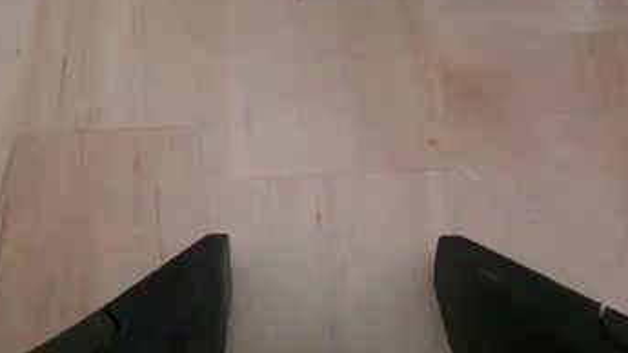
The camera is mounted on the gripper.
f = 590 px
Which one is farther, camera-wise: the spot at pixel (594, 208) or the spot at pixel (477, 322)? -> the spot at pixel (594, 208)
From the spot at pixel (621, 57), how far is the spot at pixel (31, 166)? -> about 13.1cm
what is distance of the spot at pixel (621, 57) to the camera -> about 13.6cm
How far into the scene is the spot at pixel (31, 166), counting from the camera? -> about 11.8cm
